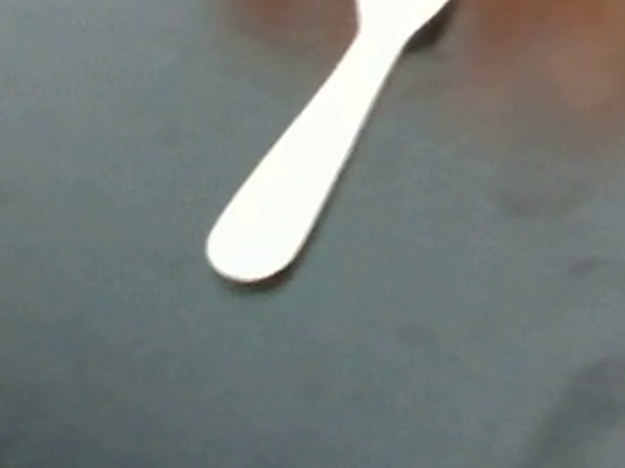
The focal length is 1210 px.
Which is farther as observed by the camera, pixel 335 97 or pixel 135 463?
pixel 335 97

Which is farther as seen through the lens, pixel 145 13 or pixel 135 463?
pixel 145 13

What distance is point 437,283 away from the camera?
0.337m

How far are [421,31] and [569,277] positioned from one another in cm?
10.4

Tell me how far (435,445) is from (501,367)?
0.098 ft

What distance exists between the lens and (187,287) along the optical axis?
334 millimetres

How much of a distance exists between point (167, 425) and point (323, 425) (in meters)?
0.040

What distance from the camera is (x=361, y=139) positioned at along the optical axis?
0.370 metres

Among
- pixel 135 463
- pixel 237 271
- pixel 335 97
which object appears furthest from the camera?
pixel 335 97

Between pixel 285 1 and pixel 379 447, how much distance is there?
0.168m

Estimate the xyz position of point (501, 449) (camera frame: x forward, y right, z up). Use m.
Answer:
(0.305, 0.047, -0.054)

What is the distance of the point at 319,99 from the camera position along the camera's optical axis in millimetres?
377

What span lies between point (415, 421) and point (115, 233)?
10.2 cm

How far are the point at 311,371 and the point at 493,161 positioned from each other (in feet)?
0.301

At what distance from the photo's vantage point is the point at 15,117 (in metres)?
0.372

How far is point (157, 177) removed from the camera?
35.8 centimetres

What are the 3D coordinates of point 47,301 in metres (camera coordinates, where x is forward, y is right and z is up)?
(0.330, -0.073, -0.018)

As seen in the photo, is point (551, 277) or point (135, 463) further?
point (551, 277)

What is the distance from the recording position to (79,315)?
0.327 m

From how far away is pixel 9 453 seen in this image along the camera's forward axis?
30.1cm

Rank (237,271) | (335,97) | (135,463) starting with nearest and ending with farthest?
(135,463), (237,271), (335,97)

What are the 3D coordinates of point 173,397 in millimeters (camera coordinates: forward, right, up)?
(312, -36, -42)

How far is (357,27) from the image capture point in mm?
400
